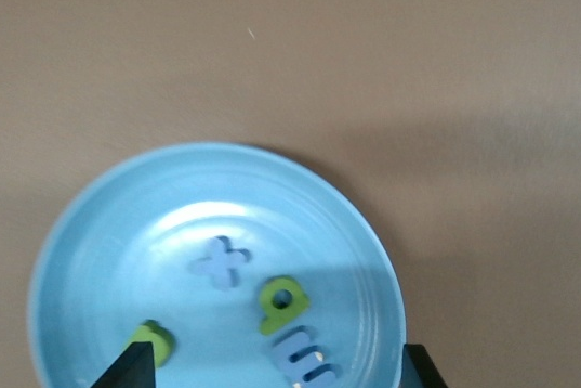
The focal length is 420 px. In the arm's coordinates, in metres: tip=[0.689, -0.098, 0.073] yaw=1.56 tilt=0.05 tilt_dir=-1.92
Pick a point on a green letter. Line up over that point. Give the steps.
Green letter: at (280, 304)
Going straight down, the gripper lands at: (290, 314)
Gap right in the image ≈ -0.006 m
Gap up in the image ≈ 0.004 m
Image right, in the arm's axes = (cos(yaw), sin(yaw)) = (cos(1.56), sin(1.56)) = (0.011, 1.000)
Image up, in the arm's axes = (-sin(yaw), cos(yaw)) = (-1.000, 0.011)
Move = gap right × image right + gap up × image up = -0.006 × (0.011, 1.000) + 0.004 × (-1.000, 0.011) = (-0.004, -0.006) m
Target = tip + move = (0.689, -0.098) + (-0.004, -0.006) = (0.685, -0.104) m
Distance to move = √((-0.004)² + (-0.006)²) = 0.007 m
Lined up before moving (within 0.02 m)? 0.007 < 0.02, so yes
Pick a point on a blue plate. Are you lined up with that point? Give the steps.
Blue plate: at (75, 258)
Going straight down, the gripper lands at: (290, 314)
Gap right in the image ≈ -0.117 m
Gap up in the image ≈ 0.033 m
Image right, in the arm's axes = (cos(yaw), sin(yaw)) = (cos(1.56), sin(1.56)) = (0.011, 1.000)
Image up, in the arm's axes = (-sin(yaw), cos(yaw)) = (-1.000, 0.011)
Move = gap right × image right + gap up × image up = -0.117 × (0.011, 1.000) + 0.033 × (-1.000, 0.011) = (-0.034, -0.117) m
Target = tip + move = (0.689, -0.098) + (-0.034, -0.117) = (0.655, -0.215) m
Distance to move = √((-0.034)² + (-0.117)²) = 0.122 m
Lined up (within 0.02 m)? 0.122 ≥ 0.02, so no
